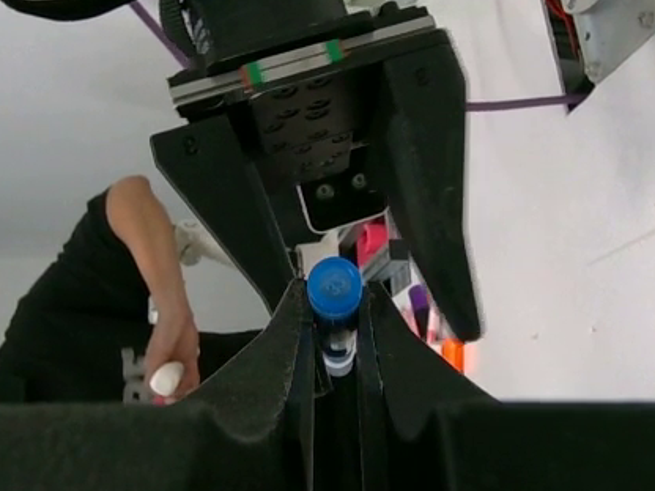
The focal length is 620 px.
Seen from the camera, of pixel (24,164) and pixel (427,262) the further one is pixel (24,164).
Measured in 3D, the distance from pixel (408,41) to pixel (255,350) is 0.108m.
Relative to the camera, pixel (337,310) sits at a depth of 0.114m.
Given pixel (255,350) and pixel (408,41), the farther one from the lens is pixel (408,41).
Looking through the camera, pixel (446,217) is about 0.161m away.
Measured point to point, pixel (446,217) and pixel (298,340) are 0.071m apart.
